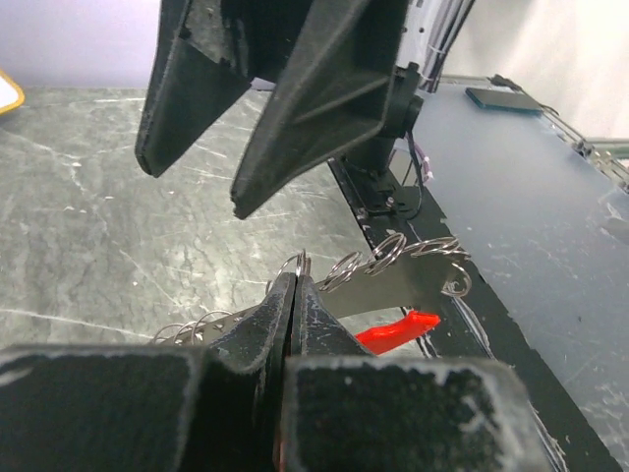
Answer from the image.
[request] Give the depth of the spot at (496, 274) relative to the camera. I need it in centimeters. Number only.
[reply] 45
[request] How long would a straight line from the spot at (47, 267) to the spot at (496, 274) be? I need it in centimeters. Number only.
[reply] 47
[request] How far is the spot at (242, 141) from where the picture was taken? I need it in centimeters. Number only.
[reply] 55
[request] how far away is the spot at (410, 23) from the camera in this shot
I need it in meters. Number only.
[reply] 0.41
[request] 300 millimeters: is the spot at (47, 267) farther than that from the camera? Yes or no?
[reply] yes
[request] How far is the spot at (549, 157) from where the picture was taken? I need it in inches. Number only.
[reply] 27
